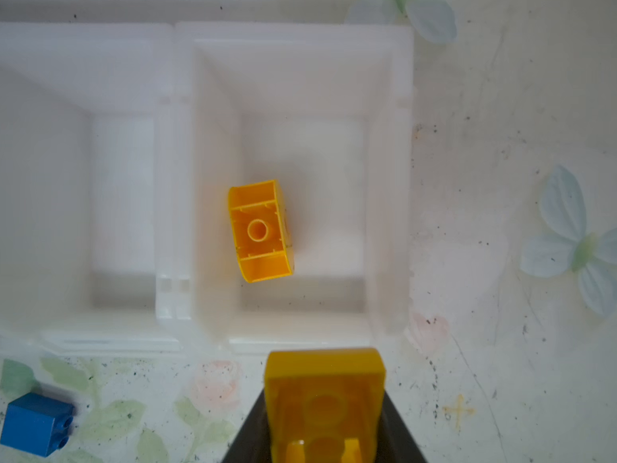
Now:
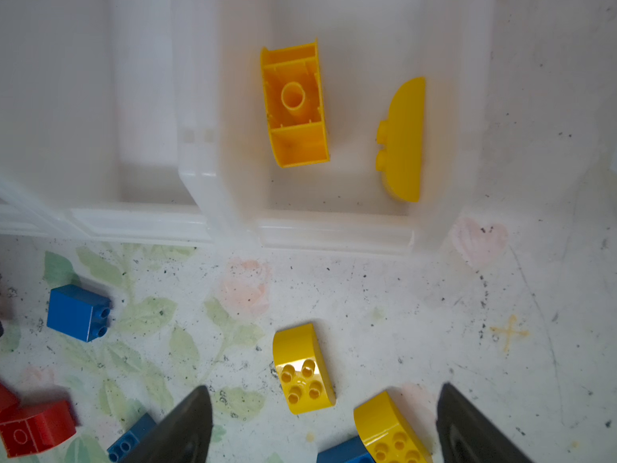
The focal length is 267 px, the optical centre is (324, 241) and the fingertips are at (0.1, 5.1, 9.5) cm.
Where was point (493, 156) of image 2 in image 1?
[430, 260]
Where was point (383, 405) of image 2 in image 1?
out of view
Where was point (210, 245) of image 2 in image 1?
[183, 355]
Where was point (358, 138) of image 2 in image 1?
[318, 246]
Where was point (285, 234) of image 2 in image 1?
[253, 345]
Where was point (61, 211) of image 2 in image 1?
[30, 337]
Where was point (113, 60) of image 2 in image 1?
[91, 182]
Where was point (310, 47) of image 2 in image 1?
[270, 185]
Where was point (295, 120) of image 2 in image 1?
[260, 249]
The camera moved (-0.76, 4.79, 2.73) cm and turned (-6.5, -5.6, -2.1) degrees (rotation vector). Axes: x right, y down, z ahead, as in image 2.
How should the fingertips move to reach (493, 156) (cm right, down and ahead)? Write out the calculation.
Same point in image 1: (430, 260)
Lens distortion: small, but non-square pixels can throw off triangulation
Depth: about 18.2 cm
Right of the camera: about 11.5 cm
Down from the camera: about -5.4 cm
From the fingertips = (right, down, depth) - fingertips = (11.5, -5.4, 18.2) - (0.1, 5.1, 9.5) = (11.4, -10.5, 8.7) cm
If I closed now, would that point be between the fingertips? no
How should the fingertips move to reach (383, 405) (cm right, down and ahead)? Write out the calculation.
Same point in image 1: out of view, so can't triangulate
Depth: about 20.4 cm
Right of the camera: about 4.5 cm
Down from the camera: about 11.6 cm
From the fingertips = (right, down, depth) - fingertips = (4.5, 11.6, 20.4) - (0.1, 5.1, 9.5) = (4.4, 6.5, 10.9) cm
If I closed now, would that point be between the fingertips? no
